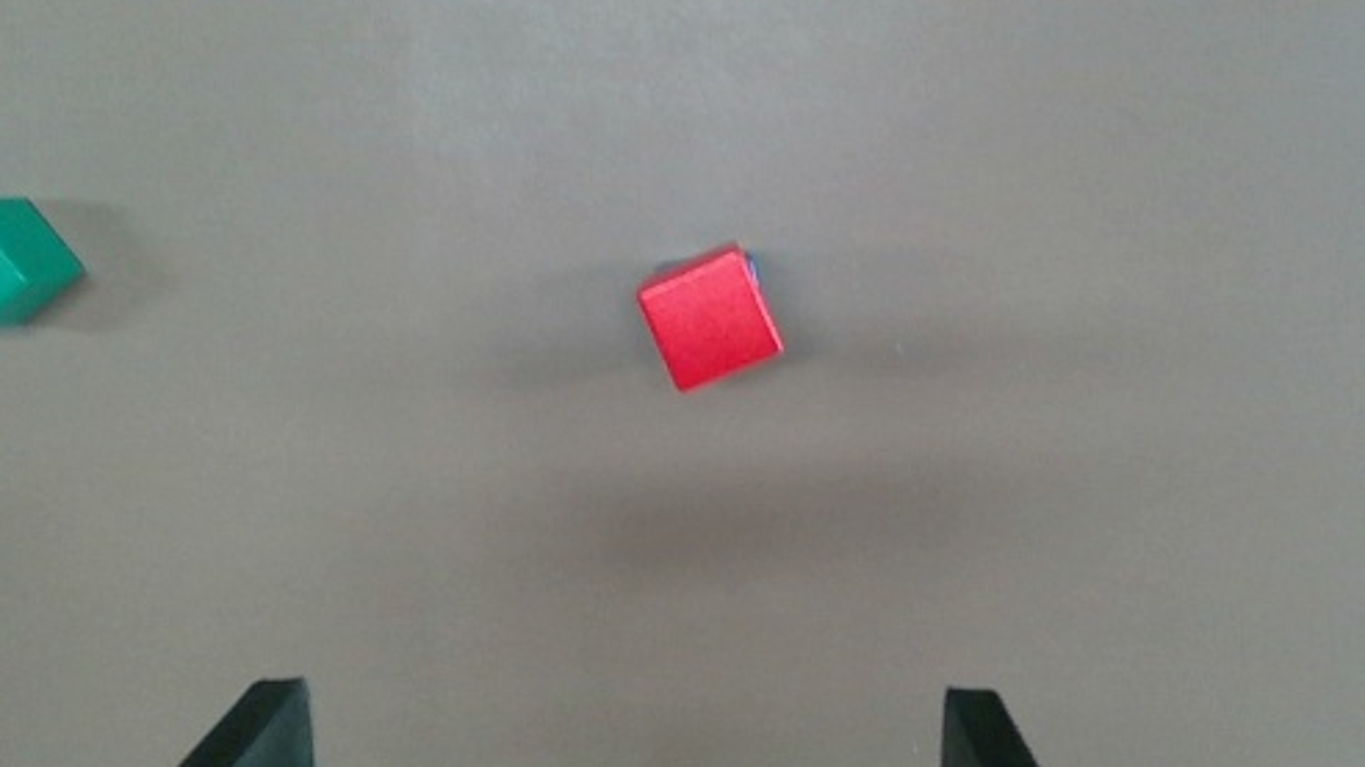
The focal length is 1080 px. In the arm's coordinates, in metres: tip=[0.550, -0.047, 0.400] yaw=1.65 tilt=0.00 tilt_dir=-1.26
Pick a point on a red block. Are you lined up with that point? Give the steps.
Red block: pixel (710, 322)
Where the gripper would land: (679, 369)
Error right in the picture ≈ 0.015 m
Error up in the picture ≈ 0.021 m
Picture right, in the arm's axes = (cos(yaw), sin(yaw)) = (cos(1.65), sin(1.65)) = (-0.079, 0.997)
Picture up, in the arm's axes = (-sin(yaw), cos(yaw)) = (-0.997, -0.079)
Move = error right × picture right + error up × picture up = 0.015 × (-0.079, 0.997) + 0.021 × (-0.997, -0.079) = (-0.022, 0.013) m
Target = tip + move = (0.550, -0.047) + (-0.022, 0.013) = (0.528, -0.034) m
Distance to move = √((-0.022)² + 0.013²) = 0.026 m
Lined up (within 0.02 m)? 0.026 ≥ 0.02, so no
